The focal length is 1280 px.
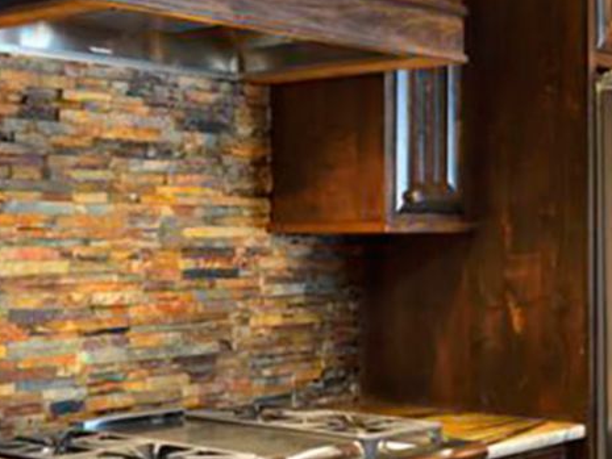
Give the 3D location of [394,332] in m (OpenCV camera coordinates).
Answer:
(0.24, 0.28, 3.54)

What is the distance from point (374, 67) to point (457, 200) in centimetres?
49

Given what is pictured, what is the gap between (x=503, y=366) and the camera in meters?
3.30

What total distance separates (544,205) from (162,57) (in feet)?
3.37

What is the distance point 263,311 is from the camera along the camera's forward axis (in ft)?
11.0

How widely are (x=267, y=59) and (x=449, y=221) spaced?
63cm

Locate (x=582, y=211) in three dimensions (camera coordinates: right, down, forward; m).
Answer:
(0.68, -0.05, 3.18)

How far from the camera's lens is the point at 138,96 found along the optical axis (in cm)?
302

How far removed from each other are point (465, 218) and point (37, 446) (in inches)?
51.8

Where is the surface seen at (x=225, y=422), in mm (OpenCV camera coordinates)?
(-188, 453, 2981)

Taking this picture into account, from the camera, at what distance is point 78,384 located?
2883 millimetres

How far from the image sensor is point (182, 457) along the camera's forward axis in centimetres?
247

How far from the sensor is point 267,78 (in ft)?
10.6

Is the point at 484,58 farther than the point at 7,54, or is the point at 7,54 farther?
the point at 484,58

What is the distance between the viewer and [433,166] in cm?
328

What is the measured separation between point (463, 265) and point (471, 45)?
577 mm

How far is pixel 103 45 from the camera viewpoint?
2841mm

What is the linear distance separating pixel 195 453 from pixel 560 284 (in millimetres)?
1148

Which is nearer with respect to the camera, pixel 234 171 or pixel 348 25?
pixel 348 25

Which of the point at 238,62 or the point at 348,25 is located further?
the point at 238,62

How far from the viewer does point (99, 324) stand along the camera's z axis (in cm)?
293
